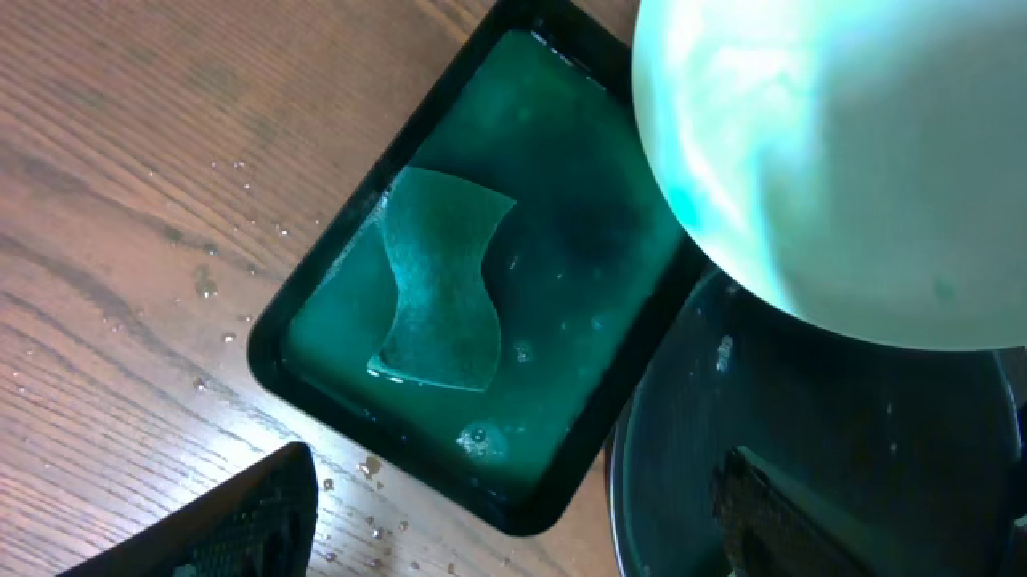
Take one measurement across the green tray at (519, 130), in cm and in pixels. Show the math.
Real size ≈ 19.0 cm
Edges: (373, 168), (658, 340)
Apparent size = √((658 - 373)² + (340 - 168)²) = 333 px
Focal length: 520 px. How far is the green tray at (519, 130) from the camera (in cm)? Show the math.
Depth = focal length · real size / apparent size = 520 · 19.0 / 333 = 29.7 cm
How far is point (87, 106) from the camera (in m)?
0.277
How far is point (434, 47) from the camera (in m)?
0.323
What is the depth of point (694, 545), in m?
0.333
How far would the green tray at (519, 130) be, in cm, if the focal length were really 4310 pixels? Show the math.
Depth = focal length · real size / apparent size = 4310 · 19.0 / 333 = 245.9 cm
